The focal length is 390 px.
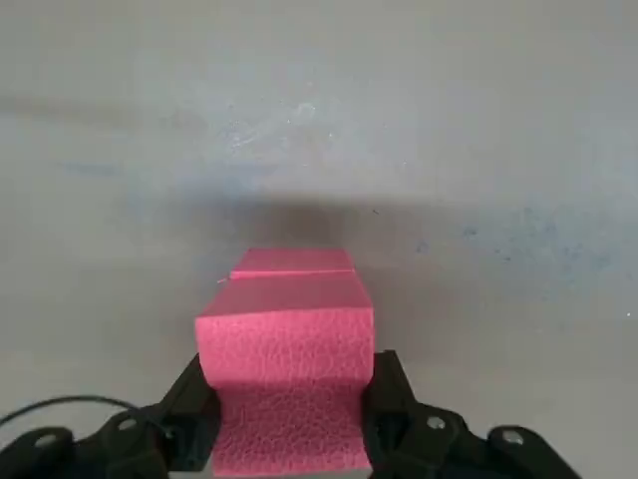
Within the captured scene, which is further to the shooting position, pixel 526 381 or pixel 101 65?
pixel 526 381

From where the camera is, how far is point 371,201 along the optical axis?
0.795ft

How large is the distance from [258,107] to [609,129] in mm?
219

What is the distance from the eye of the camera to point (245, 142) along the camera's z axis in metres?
0.23

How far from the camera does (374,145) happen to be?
0.24 metres

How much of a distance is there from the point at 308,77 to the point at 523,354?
0.23m

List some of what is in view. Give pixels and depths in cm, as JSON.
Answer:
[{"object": "red block", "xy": [286, 343], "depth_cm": 11.4}]

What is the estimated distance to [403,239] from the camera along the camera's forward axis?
247 millimetres

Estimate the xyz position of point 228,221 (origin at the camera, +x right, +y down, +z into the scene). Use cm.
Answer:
(-5.8, -1.4, 24.1)

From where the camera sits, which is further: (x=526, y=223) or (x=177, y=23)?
(x=526, y=223)

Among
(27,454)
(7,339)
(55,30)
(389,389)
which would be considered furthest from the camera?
(7,339)

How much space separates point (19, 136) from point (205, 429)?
22.6cm

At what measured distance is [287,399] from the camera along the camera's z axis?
0.382 ft

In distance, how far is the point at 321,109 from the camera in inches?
9.12

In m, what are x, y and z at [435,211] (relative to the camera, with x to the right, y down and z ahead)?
(0.072, -0.021, 0.245)

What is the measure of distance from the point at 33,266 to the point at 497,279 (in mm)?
299

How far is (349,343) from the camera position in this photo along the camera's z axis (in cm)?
11.5

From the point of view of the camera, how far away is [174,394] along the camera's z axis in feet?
0.36
